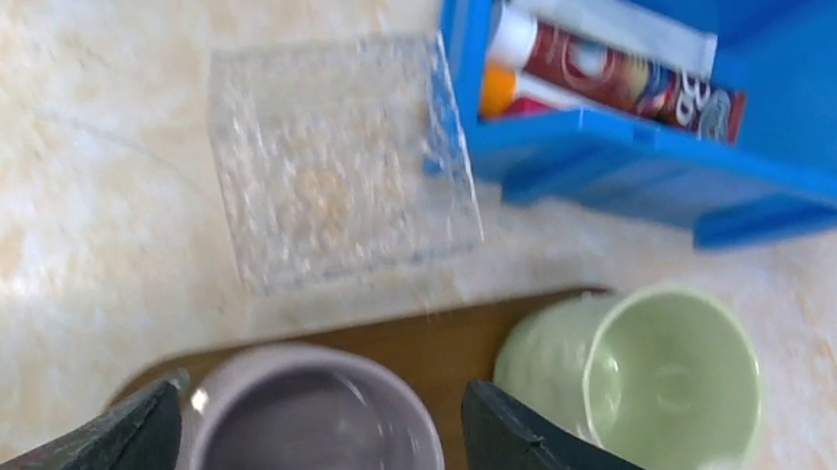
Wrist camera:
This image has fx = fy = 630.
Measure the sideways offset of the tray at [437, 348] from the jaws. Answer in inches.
right 2.1 in
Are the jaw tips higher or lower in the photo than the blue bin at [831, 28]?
lower
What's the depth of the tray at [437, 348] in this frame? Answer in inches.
12.8 in
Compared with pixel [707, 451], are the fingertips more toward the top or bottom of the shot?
top
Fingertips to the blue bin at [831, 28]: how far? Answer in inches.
15.6 in
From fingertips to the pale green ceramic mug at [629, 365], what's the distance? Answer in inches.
8.8 in
